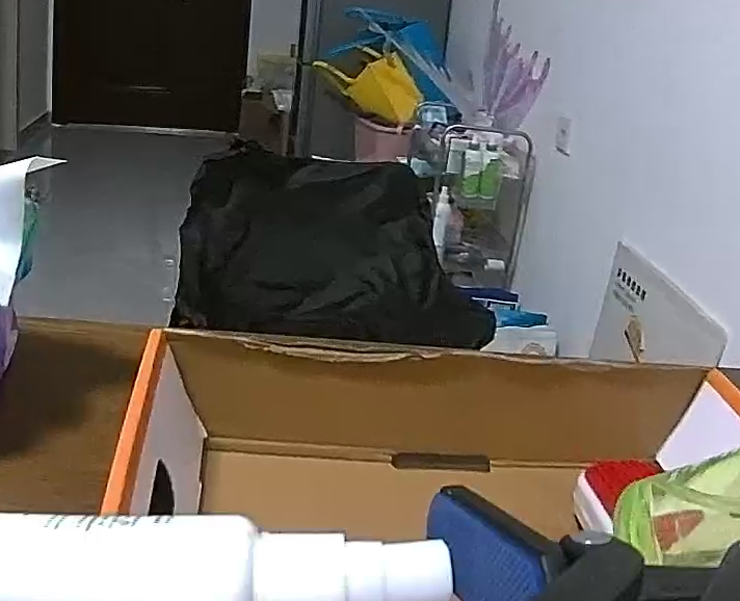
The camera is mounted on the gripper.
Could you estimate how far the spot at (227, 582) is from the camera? around 12.4 centimetres
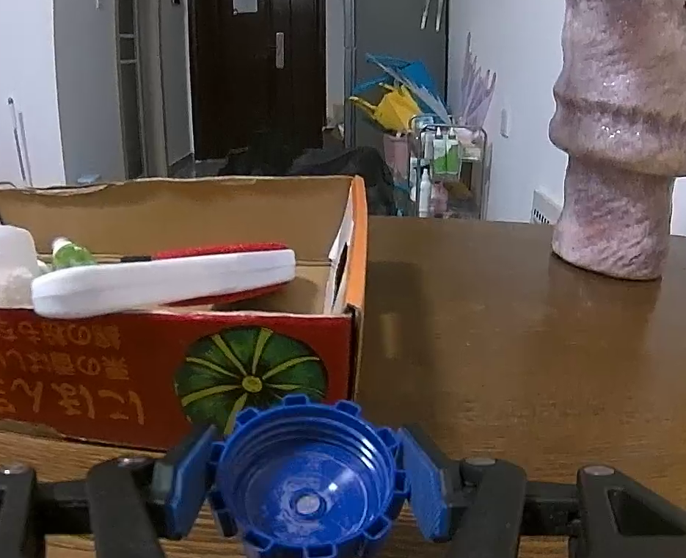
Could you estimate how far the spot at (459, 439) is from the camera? around 23.5 centimetres
